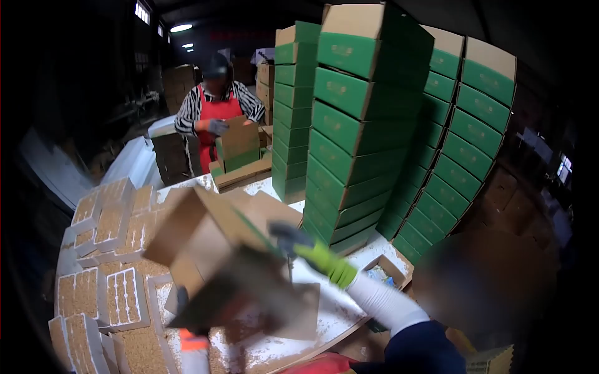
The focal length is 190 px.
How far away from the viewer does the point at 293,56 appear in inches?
22.85

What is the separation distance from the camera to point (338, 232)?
1.986 ft

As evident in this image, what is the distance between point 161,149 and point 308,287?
2.195 meters

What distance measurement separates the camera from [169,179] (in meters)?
2.116

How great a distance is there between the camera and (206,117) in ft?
3.430

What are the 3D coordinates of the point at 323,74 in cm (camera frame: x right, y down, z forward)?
(7.3, -28.7, 42.4)

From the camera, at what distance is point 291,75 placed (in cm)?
63.1

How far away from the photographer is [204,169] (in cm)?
127.1

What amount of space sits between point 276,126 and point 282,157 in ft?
0.498

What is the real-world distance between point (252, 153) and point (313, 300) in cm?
88.3

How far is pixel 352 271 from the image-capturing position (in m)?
0.324

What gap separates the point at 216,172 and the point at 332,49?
42.15 inches

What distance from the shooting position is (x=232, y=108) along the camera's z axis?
3.610 feet

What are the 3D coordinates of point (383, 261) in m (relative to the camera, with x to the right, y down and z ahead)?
(0.353, 0.299, 0.666)

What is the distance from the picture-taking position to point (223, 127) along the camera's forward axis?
1039 mm

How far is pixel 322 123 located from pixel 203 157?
102.1 centimetres

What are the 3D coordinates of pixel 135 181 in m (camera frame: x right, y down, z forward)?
(-2.137, -0.071, 1.885)

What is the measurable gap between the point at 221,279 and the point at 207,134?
3.666 ft
